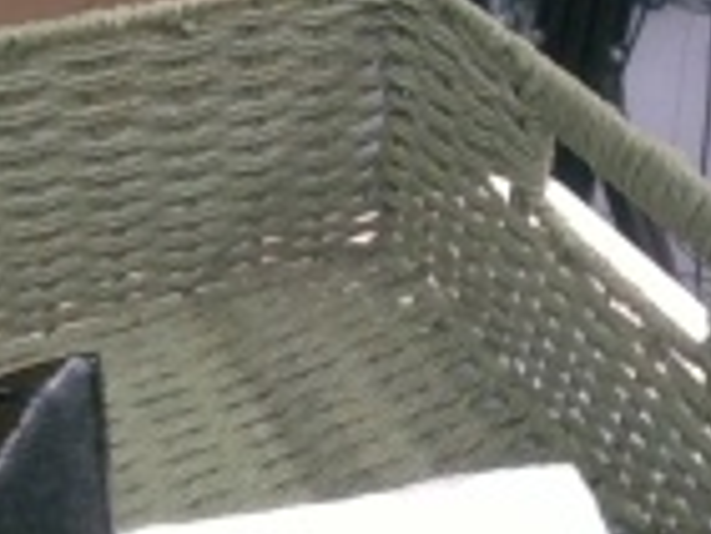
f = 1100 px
more distant of pixel (668, 350) / pixel (441, 178) = Pixel (441, 178).
pixel (400, 516) camera distance = 30.1 cm.
pixel (108, 274) z-depth = 38.6 cm.
